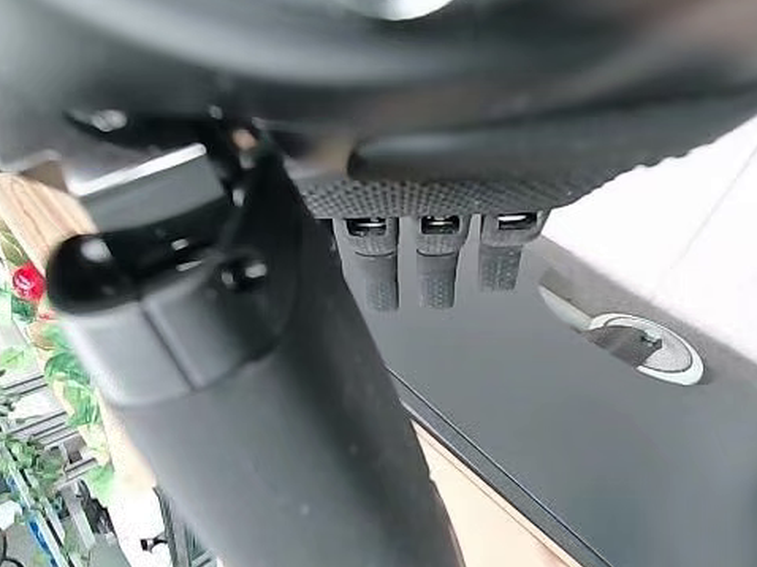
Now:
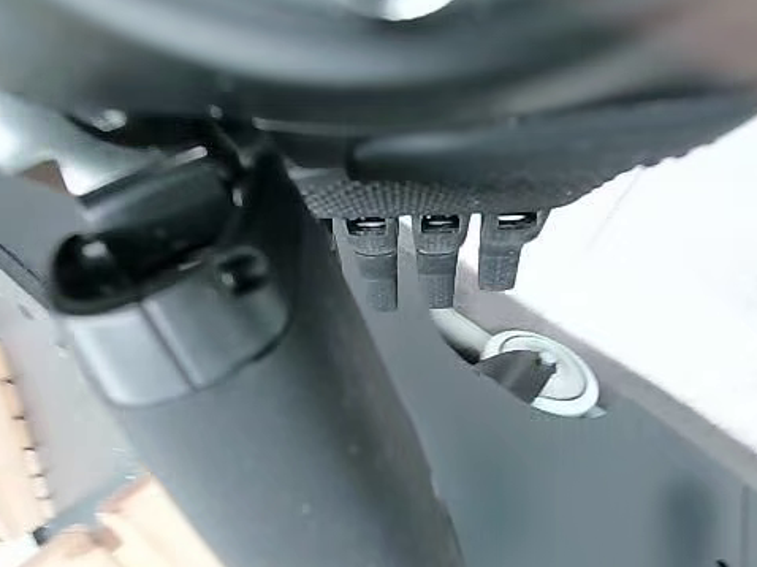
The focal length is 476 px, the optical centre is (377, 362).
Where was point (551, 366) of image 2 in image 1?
[656, 343]
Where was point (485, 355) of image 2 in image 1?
[589, 327]
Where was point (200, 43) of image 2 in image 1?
on the gripper
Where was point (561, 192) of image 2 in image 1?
on the gripper
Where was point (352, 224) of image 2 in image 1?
on the gripper
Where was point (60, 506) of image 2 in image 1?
hidden
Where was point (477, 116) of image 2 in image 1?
on the gripper
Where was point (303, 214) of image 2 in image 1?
on the gripper
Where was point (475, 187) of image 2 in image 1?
on the gripper
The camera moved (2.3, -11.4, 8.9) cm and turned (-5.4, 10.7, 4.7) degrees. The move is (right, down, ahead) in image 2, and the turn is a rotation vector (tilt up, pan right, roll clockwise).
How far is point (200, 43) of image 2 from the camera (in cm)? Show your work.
In image 1: it moves with the camera, so can't triangulate
Estimated depth ≈ 4.3 cm
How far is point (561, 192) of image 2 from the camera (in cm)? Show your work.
In image 1: it moves with the camera, so can't triangulate
Estimated depth ≈ 7.6 cm
